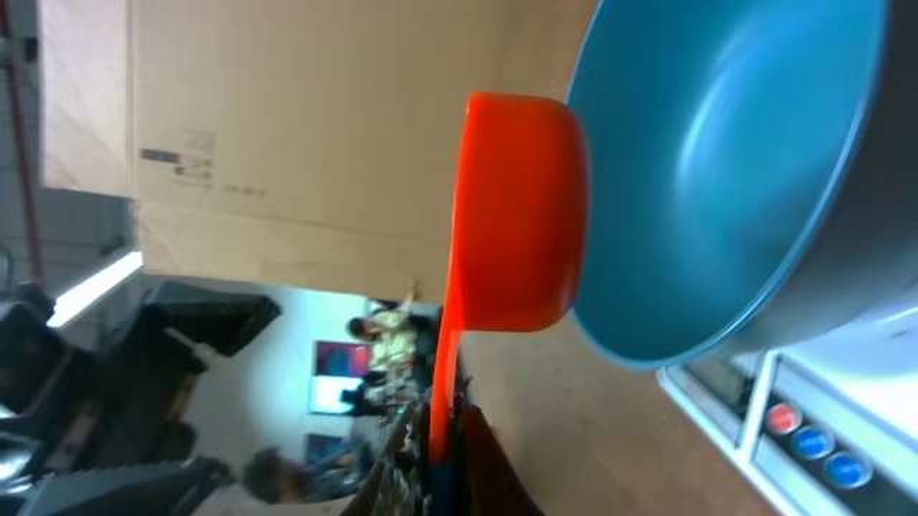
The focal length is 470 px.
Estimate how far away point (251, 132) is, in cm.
88.5
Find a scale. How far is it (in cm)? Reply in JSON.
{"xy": [805, 407], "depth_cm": 17.9}
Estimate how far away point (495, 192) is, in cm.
9.5
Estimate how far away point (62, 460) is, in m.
0.23
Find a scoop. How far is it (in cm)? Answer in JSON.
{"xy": [521, 202], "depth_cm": 9.4}
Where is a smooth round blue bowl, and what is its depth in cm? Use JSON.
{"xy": [722, 88], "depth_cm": 21.4}
